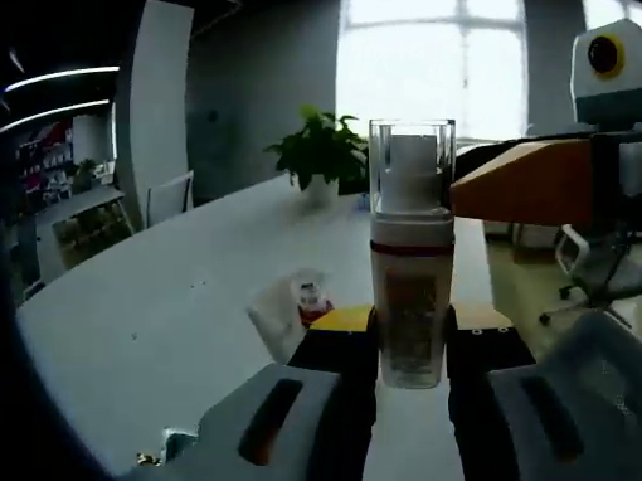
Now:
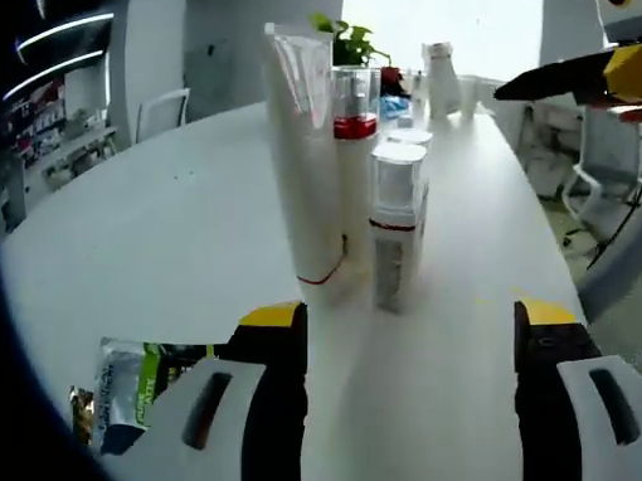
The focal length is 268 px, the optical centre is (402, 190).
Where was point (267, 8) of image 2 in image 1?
[265, 74]
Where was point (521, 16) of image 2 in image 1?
[508, 73]
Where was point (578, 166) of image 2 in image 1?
[567, 226]
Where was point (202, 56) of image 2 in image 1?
[204, 121]
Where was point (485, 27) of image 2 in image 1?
[473, 88]
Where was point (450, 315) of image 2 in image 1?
[392, 416]
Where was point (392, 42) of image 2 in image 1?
[384, 110]
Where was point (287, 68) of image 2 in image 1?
[265, 316]
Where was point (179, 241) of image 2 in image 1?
[206, 349]
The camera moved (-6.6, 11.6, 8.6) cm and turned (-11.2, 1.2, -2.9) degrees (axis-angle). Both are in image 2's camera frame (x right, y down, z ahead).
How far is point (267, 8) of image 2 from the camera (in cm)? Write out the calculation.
In image 1: (265, 74)
Lens distortion: too large to triangulate
Depth ≈ 193.2 cm
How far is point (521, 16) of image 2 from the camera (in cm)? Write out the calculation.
In image 1: (508, 73)
Lens distortion: too large to triangulate
Depth ≈ 173.3 cm
